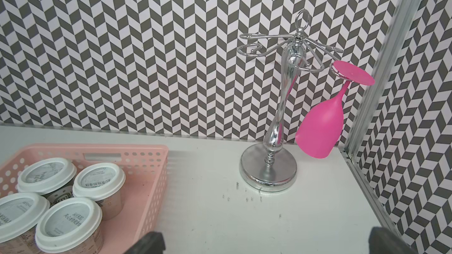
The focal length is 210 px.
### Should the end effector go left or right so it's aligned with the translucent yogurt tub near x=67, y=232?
left

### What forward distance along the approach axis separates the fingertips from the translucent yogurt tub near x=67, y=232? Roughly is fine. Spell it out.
five inches

